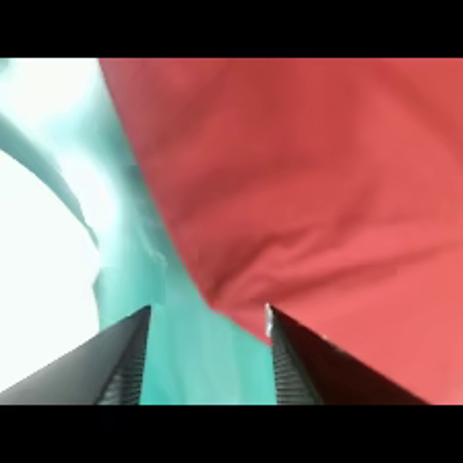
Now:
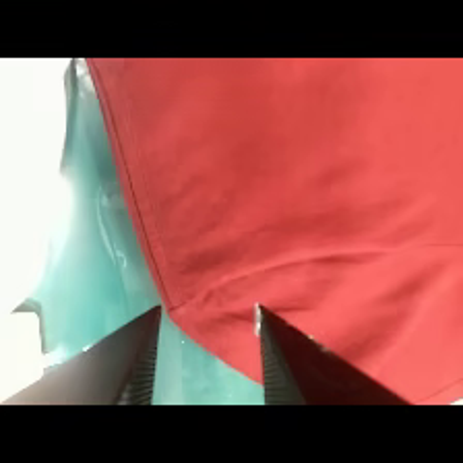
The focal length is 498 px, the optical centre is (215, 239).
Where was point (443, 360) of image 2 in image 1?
out of view
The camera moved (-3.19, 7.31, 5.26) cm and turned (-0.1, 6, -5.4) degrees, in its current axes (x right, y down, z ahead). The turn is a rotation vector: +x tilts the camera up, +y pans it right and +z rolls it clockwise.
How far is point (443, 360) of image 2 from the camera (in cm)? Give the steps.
Match in image 1: out of view, so can't triangulate
Depth by eye ≈ 30.2 cm
